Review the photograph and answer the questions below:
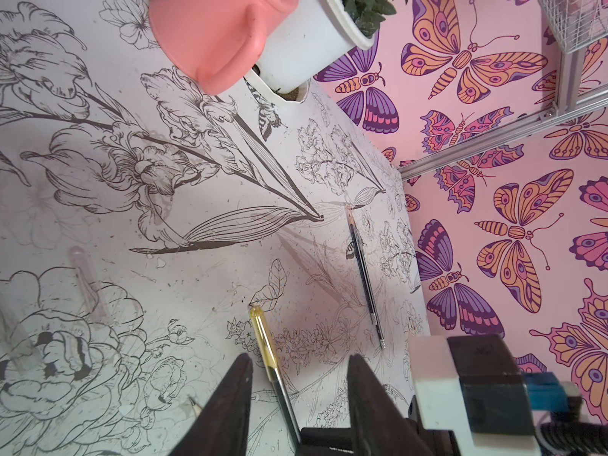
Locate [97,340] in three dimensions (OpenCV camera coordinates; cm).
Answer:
(-13.1, 6.7, 16.2)

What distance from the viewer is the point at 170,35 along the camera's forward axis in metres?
0.242

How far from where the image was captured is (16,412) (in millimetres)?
131

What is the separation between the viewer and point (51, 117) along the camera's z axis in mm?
171

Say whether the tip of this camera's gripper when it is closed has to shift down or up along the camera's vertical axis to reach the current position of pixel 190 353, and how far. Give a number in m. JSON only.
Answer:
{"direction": "down", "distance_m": 0.044}

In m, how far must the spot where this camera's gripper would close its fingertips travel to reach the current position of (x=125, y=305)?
0.148

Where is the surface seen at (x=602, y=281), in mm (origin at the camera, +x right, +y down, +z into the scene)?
(629, 106, 545)

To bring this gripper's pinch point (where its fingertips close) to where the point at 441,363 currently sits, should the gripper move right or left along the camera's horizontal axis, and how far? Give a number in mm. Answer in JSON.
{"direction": "right", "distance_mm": 72}

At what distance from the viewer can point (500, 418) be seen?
11.6 cm

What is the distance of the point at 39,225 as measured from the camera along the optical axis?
0.154 meters

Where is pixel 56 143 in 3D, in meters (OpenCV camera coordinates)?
(-0.166, -0.053, 0.170)

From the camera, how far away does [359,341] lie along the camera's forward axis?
1.290ft

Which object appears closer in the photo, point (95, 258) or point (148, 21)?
point (95, 258)

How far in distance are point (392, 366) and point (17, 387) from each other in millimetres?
465

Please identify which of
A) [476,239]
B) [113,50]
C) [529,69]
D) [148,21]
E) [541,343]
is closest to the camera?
[113,50]

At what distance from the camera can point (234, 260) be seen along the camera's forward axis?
0.838ft

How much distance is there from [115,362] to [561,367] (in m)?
0.805

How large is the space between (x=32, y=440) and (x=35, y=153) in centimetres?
15.3

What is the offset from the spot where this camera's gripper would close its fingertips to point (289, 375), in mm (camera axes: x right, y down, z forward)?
(-15, 97, 178)

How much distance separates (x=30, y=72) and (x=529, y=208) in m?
0.901

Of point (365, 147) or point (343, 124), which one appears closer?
point (343, 124)

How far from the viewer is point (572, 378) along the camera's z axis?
0.544m

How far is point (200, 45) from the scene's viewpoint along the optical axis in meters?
0.238

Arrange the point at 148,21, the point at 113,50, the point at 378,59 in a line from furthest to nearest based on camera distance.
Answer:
the point at 378,59 > the point at 148,21 > the point at 113,50

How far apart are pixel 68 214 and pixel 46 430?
11.5 centimetres

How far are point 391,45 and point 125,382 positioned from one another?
595mm

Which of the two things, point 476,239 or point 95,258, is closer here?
point 95,258
